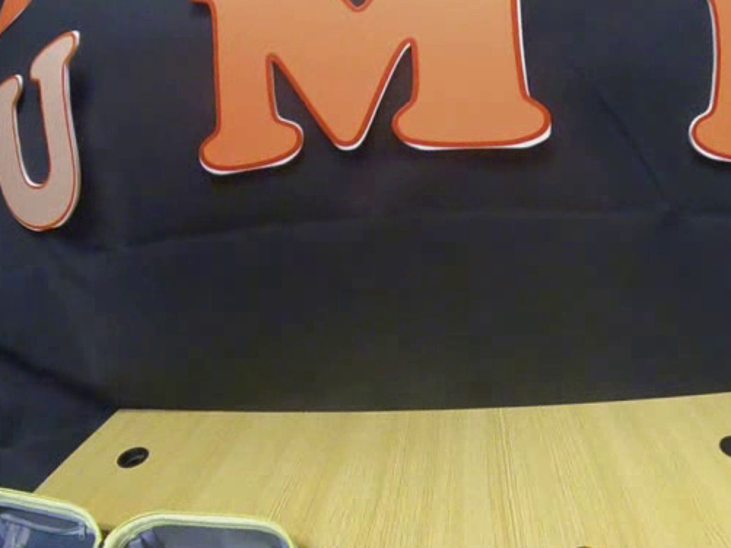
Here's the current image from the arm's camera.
Operator: Report the depth value at the spot at (x=667, y=502). Answer in a sentence.
Robot: The distance between the lens and the spot at (x=667, y=502) is 0.351 m.
Operator: what's the real distance the spot at (x=533, y=379) to the spot at (x=124, y=137)
Answer in a sentence.
Robot: The distance separating the spot at (x=533, y=379) and the spot at (x=124, y=137) is roughly 0.613 m.
Operator: Need depth of the spot at (x=533, y=379) from the camera. Answer in a sentence.
Robot: The estimated depth of the spot at (x=533, y=379) from the camera is 0.544 m.
